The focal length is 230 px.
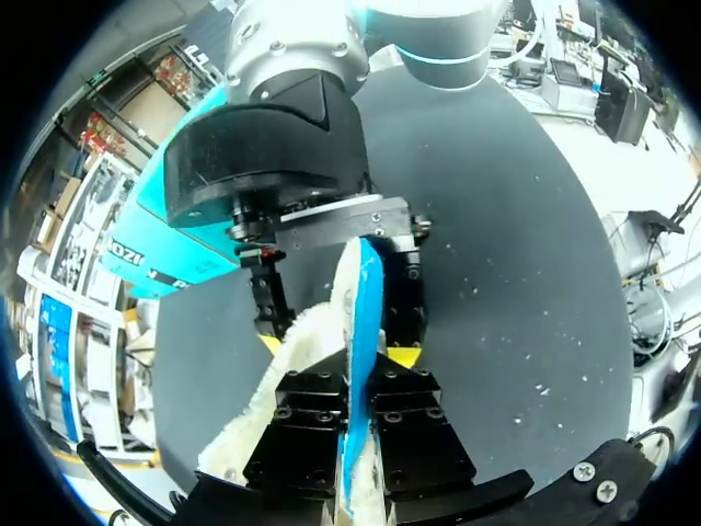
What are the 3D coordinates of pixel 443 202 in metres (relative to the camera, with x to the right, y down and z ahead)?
(0.073, -0.057, 0.182)

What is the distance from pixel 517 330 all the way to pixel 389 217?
11.9 centimetres

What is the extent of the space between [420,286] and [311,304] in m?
0.11

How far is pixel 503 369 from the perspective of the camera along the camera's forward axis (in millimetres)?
123

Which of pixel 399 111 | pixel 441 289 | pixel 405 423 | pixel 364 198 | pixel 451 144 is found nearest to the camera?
pixel 405 423

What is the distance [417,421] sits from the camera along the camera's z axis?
0.06 meters

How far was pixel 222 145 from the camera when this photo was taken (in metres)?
0.06

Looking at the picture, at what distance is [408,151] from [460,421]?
246mm

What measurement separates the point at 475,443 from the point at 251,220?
0.19 meters

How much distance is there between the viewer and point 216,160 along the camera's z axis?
6.4 centimetres

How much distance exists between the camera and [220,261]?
0.23m

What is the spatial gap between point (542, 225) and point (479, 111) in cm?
17.5

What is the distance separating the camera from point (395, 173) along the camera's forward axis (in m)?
0.21

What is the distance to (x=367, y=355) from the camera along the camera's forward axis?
89 mm

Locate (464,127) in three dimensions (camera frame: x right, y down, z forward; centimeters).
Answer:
(12.2, -16.1, 20.7)

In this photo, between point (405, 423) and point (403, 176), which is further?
point (403, 176)

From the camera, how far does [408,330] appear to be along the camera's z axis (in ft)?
0.38

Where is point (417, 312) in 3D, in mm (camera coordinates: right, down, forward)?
(30, 22, 113)

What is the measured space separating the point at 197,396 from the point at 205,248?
0.18 m

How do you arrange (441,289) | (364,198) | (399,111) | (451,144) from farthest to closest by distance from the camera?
(399,111), (451,144), (441,289), (364,198)

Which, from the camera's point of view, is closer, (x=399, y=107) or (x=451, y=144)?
(x=451, y=144)

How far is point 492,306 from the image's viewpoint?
0.463 ft

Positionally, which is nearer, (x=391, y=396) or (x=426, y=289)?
(x=391, y=396)
